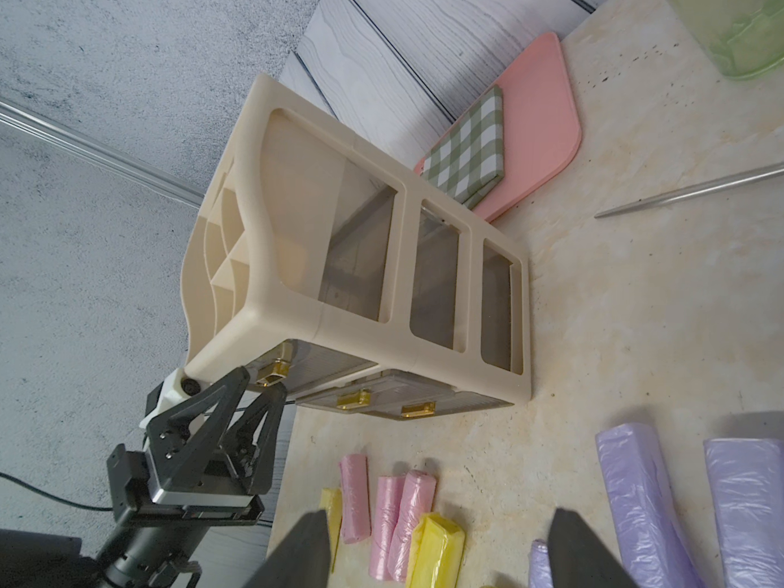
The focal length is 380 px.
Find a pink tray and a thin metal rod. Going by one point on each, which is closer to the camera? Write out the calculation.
Pink tray: pixel (541, 130), depth ≈ 44.3 cm
Thin metal rod: pixel (756, 175), depth ≈ 26.0 cm
Compare the depths: 26.0 < 44.3
Closer to the camera: thin metal rod
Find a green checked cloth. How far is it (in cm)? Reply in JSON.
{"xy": [462, 165], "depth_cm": 53.4}
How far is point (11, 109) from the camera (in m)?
0.625
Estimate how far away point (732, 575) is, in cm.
19.4
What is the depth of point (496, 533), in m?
0.337
